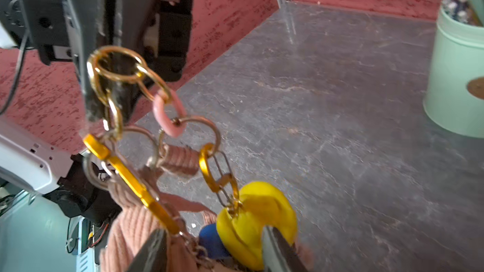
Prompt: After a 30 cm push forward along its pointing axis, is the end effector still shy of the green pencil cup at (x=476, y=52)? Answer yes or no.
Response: no

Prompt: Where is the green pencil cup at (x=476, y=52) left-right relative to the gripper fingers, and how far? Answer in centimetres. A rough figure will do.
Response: right by 28 cm

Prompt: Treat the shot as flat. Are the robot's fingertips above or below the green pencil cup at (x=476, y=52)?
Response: below

